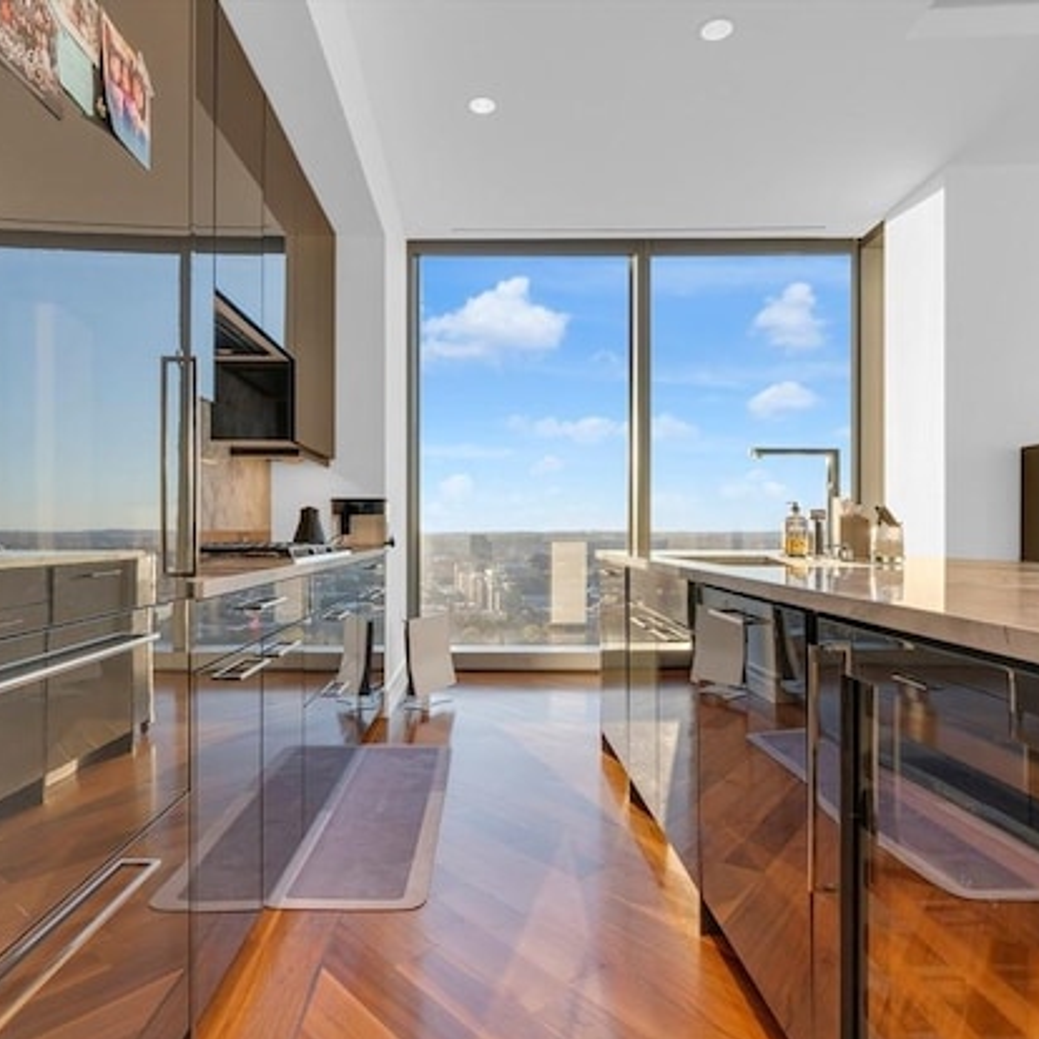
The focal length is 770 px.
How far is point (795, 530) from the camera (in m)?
2.70
